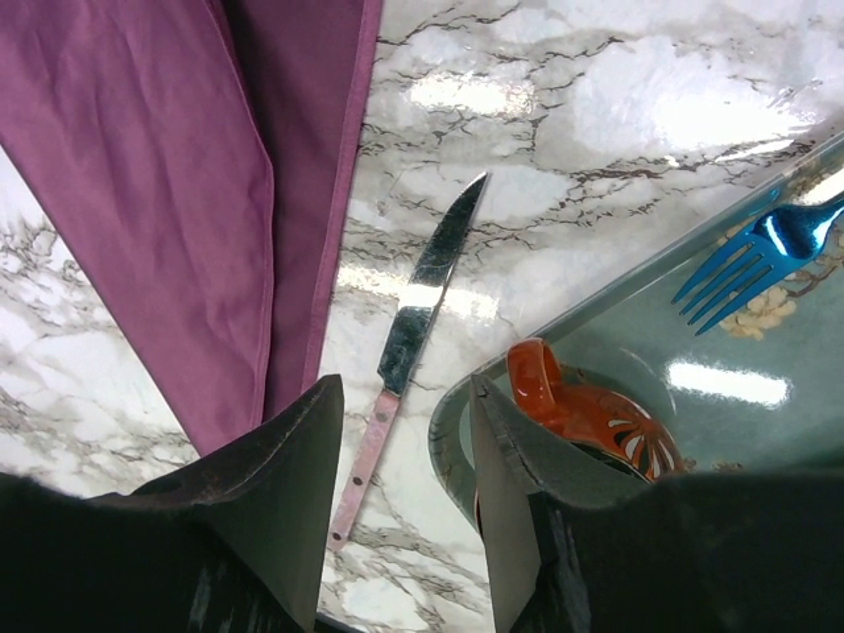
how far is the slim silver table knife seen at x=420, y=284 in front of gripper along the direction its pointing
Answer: Around 92 millimetres to go.
